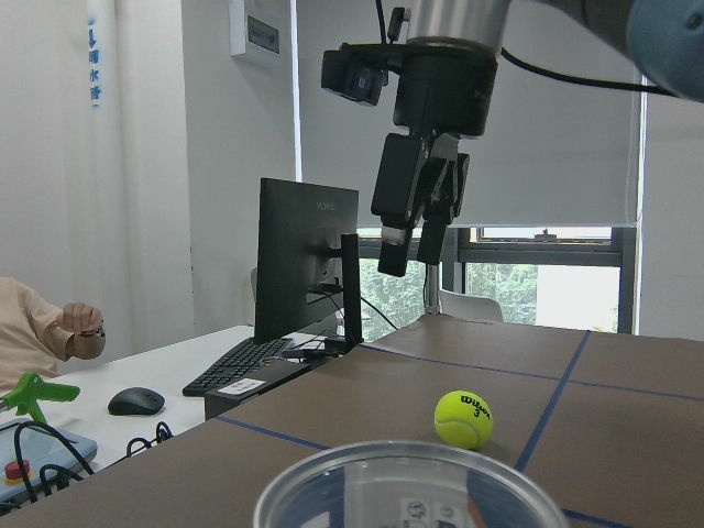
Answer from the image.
The additional distance from the camera to the point at (164, 226), beyond the point at (593, 364), is 4.4 feet.
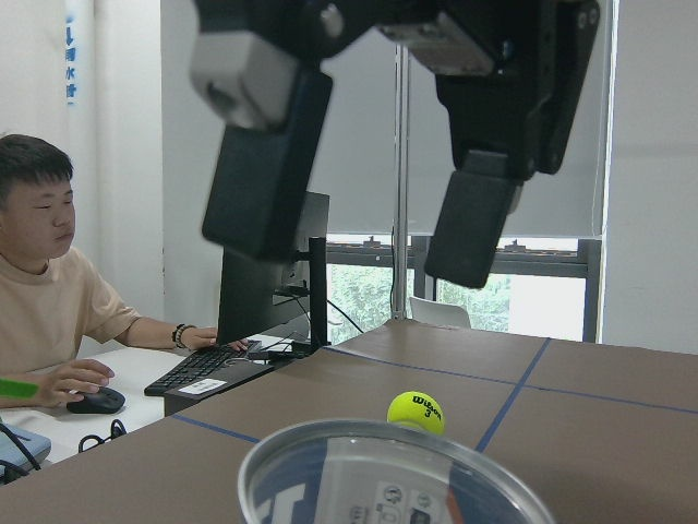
The additional distance from the camera to the point at (638, 317), beyond the point at (195, 471), is 5.4 feet.
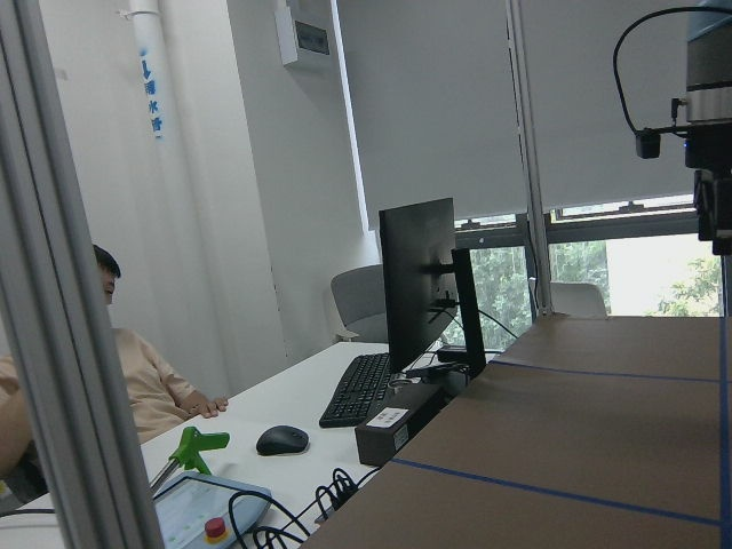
The additional distance from the camera to the point at (225, 291), beyond the point at (309, 406), is 3.9 feet.
